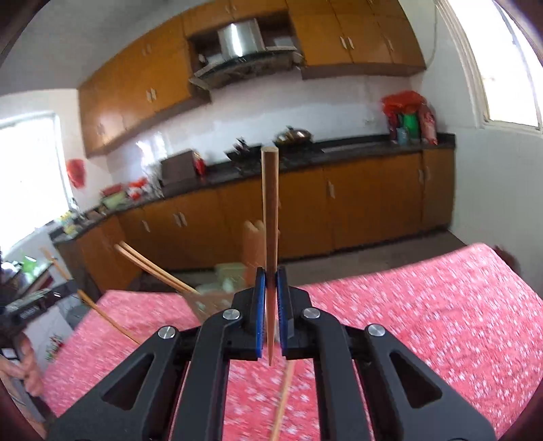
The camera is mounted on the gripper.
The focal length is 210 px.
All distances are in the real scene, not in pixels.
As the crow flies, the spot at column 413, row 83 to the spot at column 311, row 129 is 49.0 in.
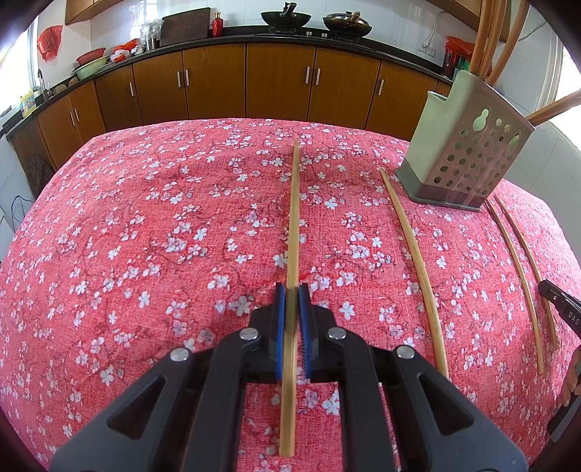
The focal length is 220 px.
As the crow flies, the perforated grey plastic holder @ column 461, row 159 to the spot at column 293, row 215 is 6.9 in.
